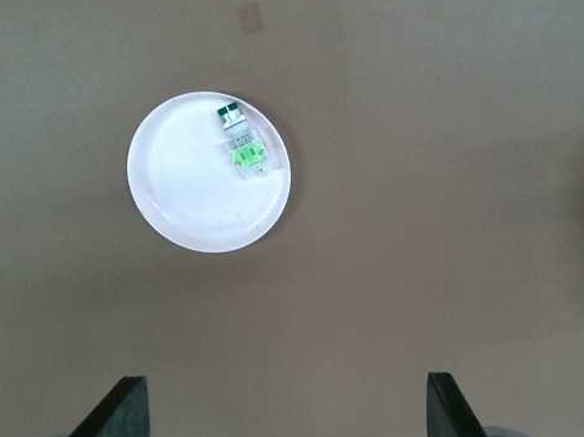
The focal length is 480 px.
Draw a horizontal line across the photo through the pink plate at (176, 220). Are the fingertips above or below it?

below

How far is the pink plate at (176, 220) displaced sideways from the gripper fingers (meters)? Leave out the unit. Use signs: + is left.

0.162

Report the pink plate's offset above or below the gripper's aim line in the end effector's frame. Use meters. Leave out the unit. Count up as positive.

0.011

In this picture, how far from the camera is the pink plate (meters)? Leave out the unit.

0.566

